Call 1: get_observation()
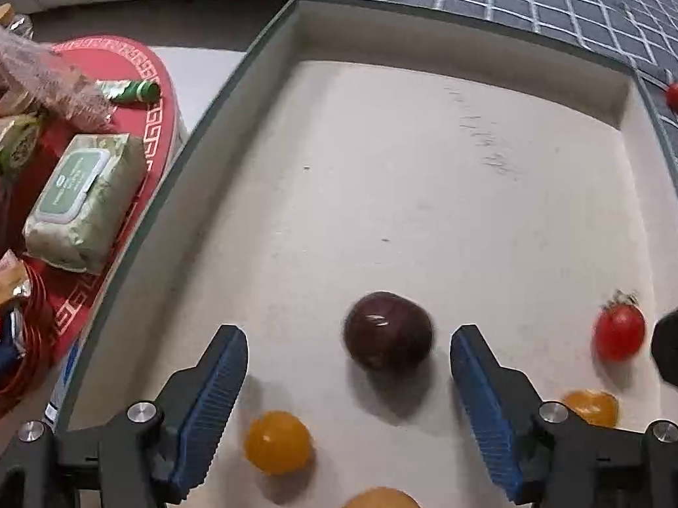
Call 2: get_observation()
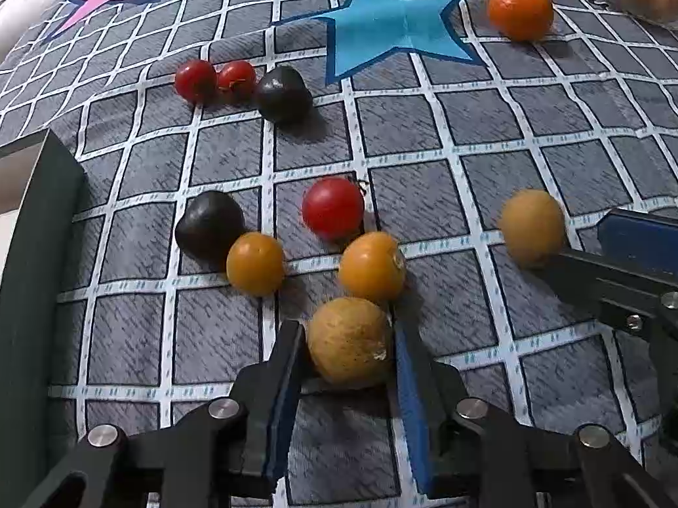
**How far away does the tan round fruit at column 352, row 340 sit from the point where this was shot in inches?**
approx. 4.3 inches

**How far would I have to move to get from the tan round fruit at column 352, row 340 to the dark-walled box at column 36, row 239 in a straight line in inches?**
approx. 5.5 inches

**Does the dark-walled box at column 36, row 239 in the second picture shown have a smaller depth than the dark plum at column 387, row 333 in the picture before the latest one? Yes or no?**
no

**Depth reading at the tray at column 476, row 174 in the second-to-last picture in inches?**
approx. 6.9 inches

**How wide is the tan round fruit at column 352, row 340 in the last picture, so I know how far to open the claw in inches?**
approx. 0.9 inches

